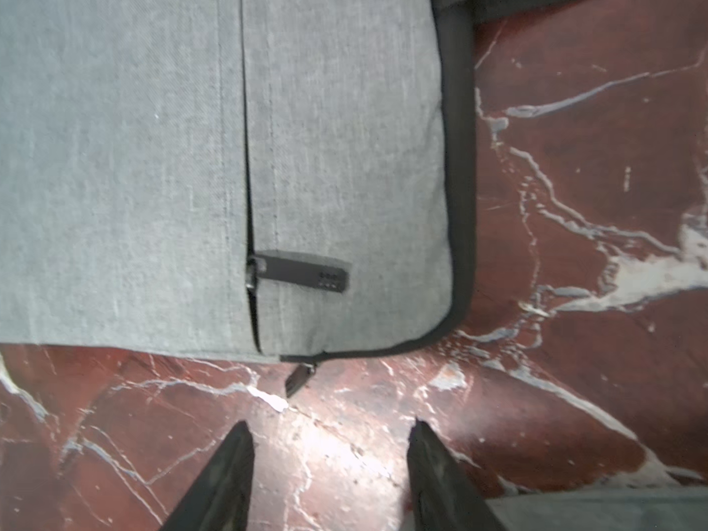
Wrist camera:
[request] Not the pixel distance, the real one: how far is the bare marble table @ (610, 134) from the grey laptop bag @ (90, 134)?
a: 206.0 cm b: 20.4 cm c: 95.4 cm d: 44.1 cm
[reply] b
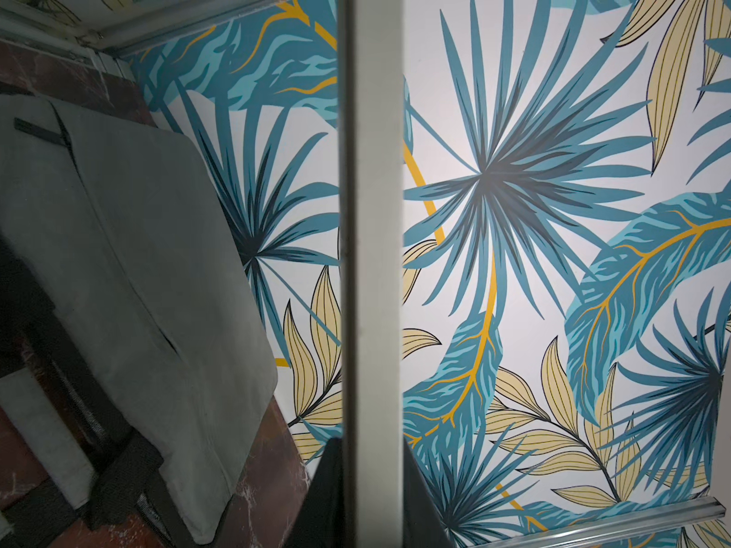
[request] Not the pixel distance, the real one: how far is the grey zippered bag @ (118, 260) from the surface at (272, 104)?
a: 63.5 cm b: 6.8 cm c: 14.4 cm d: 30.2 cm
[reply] d
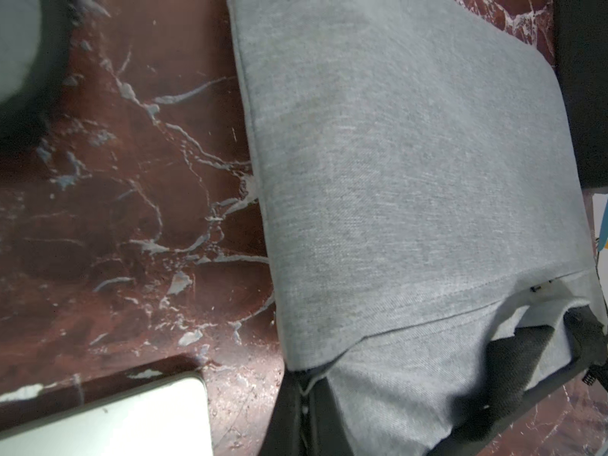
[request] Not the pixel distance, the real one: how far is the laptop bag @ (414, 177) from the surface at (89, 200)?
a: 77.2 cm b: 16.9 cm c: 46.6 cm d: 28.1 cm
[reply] b
